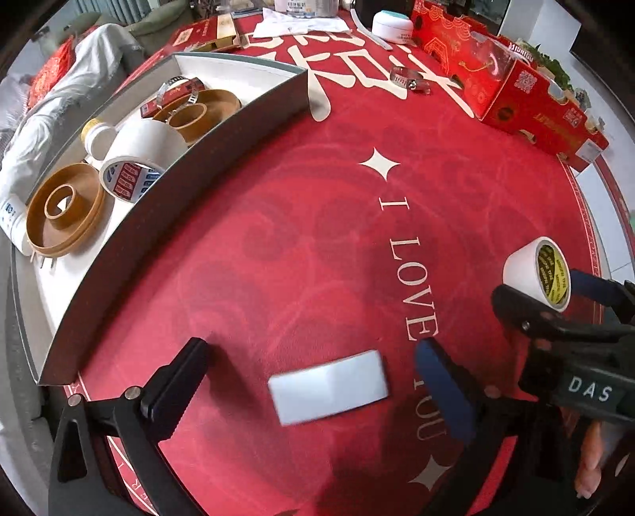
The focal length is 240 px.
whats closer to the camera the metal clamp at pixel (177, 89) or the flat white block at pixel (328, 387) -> That would be the flat white block.
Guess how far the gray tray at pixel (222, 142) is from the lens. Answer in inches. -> The camera is 4.8 in from the gray tray at pixel (222, 142).
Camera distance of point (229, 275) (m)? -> The depth is 0.122 m.
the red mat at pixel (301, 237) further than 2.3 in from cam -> yes
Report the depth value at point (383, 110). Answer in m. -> It's roughly 0.163 m from the lens.
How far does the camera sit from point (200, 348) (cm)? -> Around 10.0 cm.
